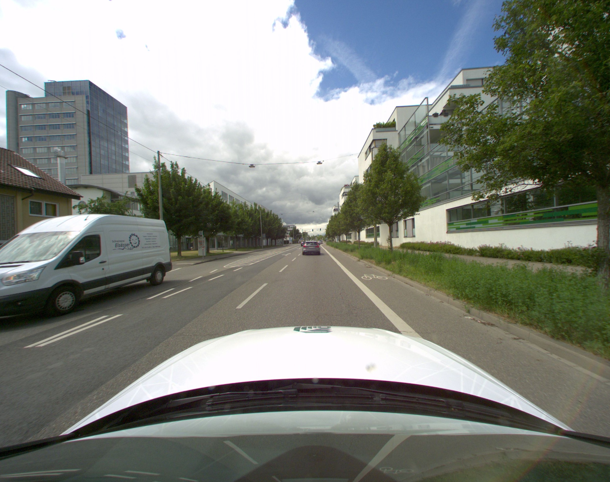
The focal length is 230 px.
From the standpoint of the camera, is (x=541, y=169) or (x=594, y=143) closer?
(x=594, y=143)

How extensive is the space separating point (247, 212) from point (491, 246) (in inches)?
1852

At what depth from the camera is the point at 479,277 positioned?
16.0 feet

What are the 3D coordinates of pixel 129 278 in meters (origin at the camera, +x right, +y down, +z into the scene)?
(-6.05, 1.27, 7.67)

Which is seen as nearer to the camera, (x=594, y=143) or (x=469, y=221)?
(x=594, y=143)

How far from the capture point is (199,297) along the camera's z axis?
6.48 m

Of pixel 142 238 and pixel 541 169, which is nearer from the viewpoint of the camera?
pixel 541 169

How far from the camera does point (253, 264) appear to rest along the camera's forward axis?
1537cm

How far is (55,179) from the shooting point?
69.5 ft

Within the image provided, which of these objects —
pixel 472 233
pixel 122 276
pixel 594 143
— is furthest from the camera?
pixel 472 233

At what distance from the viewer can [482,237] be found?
16358mm

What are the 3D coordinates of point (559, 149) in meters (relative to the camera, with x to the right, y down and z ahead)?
(4.24, -1.51, 3.87)

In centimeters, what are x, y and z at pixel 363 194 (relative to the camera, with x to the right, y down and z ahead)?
(359, -299, 1520)

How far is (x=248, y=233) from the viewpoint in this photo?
53512 mm

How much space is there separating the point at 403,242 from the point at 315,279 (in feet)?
73.7

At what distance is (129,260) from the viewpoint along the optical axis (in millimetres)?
7727

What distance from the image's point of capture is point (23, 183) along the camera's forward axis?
17428mm

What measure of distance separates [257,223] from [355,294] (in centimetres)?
4997

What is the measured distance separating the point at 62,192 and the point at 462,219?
3393 centimetres

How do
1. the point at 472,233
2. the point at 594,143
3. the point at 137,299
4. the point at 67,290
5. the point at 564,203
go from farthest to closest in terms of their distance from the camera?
the point at 472,233 → the point at 564,203 → the point at 137,299 → the point at 67,290 → the point at 594,143

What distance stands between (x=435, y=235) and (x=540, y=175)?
19.7 metres

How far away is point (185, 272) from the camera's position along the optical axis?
13.3 metres

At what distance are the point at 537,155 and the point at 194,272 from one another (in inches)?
576
